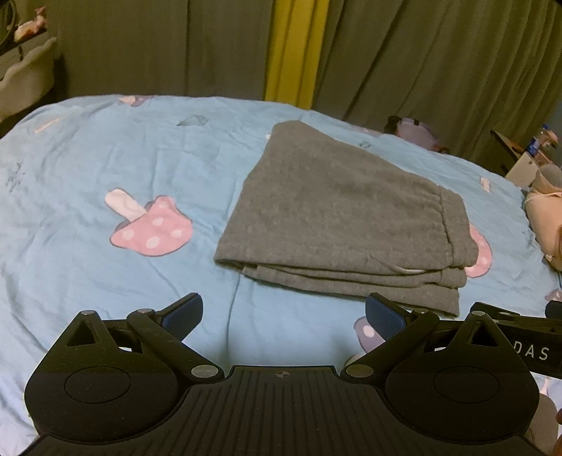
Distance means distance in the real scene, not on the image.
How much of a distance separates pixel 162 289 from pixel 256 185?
0.167 m

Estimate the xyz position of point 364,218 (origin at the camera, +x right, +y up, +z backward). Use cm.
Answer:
(11.0, 1.7, -32.7)

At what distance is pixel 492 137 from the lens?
984 mm

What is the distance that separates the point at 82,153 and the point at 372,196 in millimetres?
500

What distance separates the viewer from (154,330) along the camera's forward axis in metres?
0.076

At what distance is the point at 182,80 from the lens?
1.001m

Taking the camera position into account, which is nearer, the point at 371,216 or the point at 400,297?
the point at 400,297

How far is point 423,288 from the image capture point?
0.284 metres

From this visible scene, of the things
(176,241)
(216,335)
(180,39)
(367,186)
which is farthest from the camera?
(180,39)

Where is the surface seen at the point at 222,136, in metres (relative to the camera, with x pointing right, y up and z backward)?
(-0.104, 0.170, -0.431)

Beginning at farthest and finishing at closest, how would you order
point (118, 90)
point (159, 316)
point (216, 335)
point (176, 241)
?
point (118, 90), point (176, 241), point (216, 335), point (159, 316)

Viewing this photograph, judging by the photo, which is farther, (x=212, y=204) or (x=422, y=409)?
(x=212, y=204)

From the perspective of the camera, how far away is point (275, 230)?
11.68 inches

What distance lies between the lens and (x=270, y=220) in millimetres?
301

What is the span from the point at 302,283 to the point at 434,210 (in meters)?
0.221

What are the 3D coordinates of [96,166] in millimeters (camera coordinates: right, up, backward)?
(-315, 112, -348)

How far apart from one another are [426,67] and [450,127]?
35.2 centimetres

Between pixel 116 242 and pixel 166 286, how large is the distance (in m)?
0.097

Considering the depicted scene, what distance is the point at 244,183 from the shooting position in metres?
0.311

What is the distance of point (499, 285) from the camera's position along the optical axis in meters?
0.331

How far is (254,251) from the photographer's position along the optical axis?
27.9cm

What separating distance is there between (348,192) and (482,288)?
0.935 feet

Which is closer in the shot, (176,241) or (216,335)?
(216,335)
